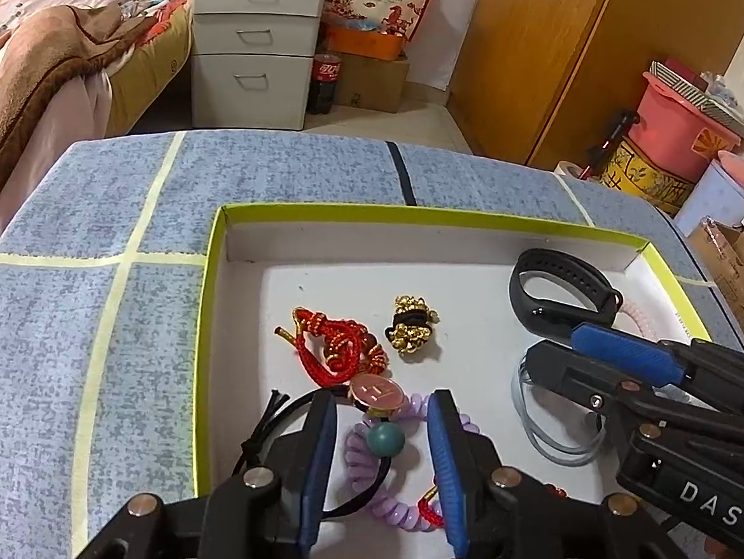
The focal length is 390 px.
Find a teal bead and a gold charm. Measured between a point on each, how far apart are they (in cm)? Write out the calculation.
Teal bead: pixel (387, 440), depth ≈ 12.5 cm
Gold charm: pixel (408, 333), depth ≈ 16.0 cm
Gap in the image plane ≈ 3.4 cm
Depth gap = 16.0 - 12.5 = 3.5 cm
Distance = √(gap in the image plane² + depth gap²) = √(3.4² + 3.5²) = 4.9 cm
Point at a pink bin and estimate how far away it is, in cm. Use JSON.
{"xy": [673, 134], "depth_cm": 71.3}
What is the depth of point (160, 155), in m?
0.216
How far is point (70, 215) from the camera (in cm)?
17.0
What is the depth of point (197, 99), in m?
1.033
